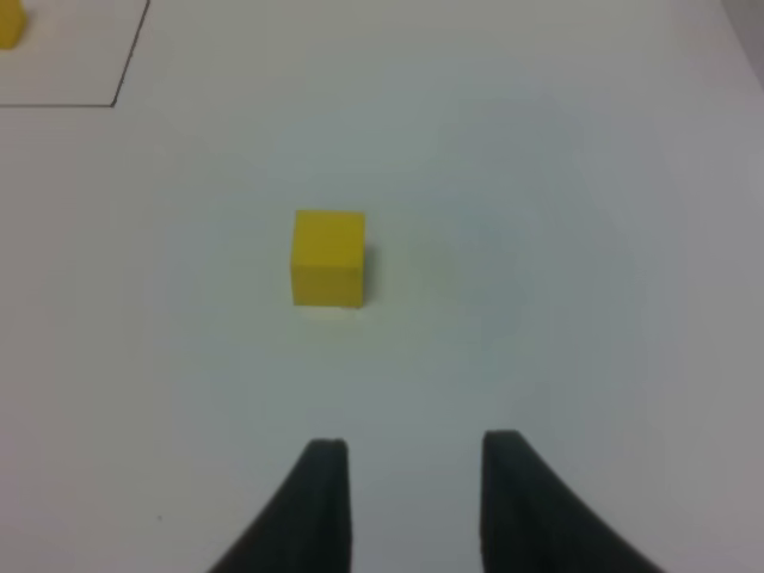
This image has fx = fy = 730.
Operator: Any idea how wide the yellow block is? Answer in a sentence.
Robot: The breadth of the yellow block is about 3.9 cm.
